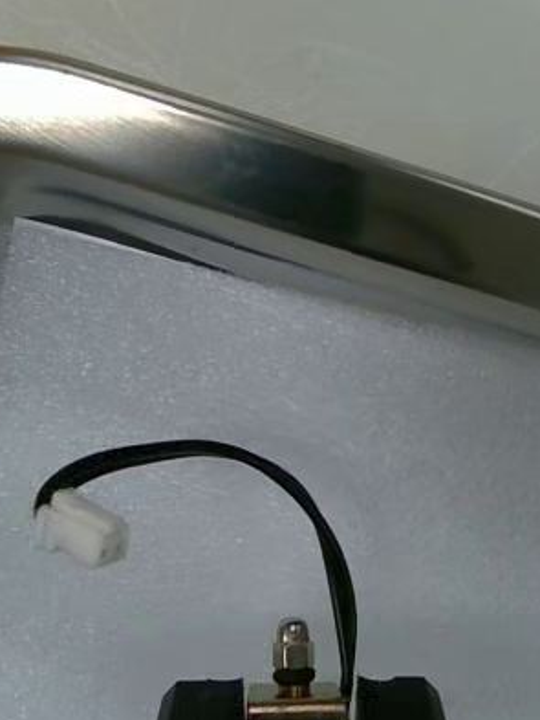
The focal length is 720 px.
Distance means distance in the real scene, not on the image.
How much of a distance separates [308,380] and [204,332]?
0.019m

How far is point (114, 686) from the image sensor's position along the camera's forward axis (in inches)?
5.31

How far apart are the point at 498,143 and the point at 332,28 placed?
0.107ft

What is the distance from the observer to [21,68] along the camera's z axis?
0.276ft

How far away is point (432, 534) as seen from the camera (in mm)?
129

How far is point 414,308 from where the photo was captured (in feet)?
0.381

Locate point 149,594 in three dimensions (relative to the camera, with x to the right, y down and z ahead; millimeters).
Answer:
(-22, 42, 131)

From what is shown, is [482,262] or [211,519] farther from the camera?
[211,519]

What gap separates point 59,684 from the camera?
0.135 meters

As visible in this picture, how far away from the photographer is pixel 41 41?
0.370ft

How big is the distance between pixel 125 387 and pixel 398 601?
0.208 ft

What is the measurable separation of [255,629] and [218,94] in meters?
0.094

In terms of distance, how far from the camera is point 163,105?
0.086 m

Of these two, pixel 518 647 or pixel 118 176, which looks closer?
pixel 118 176

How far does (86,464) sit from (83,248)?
1.44 inches

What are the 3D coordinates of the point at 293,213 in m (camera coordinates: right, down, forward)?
(0.003, -0.018, 0.088)

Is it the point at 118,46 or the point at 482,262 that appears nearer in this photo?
the point at 482,262

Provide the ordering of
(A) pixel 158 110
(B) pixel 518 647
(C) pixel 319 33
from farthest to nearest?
1. (B) pixel 518 647
2. (C) pixel 319 33
3. (A) pixel 158 110

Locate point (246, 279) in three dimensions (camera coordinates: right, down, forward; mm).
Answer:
(-4, -13, 117)

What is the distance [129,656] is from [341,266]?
0.277 ft

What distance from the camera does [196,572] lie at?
0.130 meters

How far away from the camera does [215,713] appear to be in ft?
0.307

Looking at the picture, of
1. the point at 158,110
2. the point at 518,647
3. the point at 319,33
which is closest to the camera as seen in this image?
the point at 158,110
